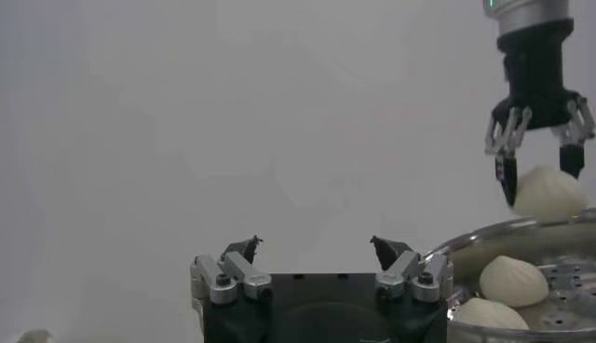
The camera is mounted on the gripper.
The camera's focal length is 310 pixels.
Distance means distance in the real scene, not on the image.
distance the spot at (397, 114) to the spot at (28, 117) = 0.731m.
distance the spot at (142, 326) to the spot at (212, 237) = 0.226m.
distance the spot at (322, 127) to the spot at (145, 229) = 0.410m.
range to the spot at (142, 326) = 0.608m.
